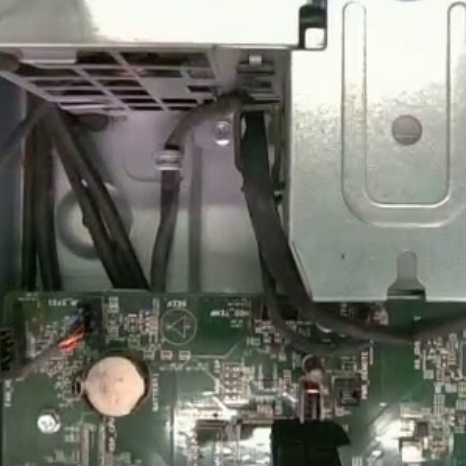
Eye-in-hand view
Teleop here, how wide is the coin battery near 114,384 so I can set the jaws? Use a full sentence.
The real width of the coin battery near 114,384 is roughly 2.0 cm.
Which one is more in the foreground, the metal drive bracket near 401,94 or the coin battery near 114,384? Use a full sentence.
Comparing the metal drive bracket near 401,94 and the coin battery near 114,384, the smaller distance from the camera belongs to the metal drive bracket.
